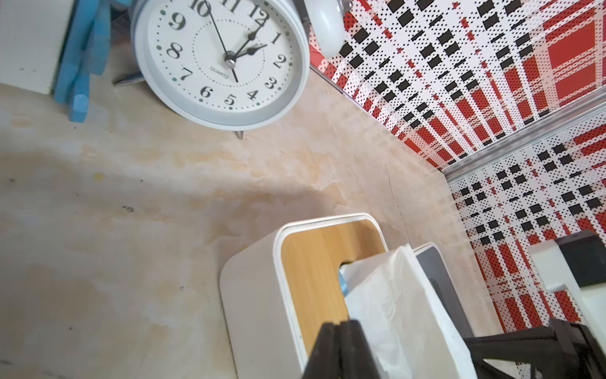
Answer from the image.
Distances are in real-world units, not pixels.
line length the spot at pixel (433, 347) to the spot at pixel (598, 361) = 0.144 meters.
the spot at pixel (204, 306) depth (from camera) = 0.176 meters.
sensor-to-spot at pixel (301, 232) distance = 0.169 meters.
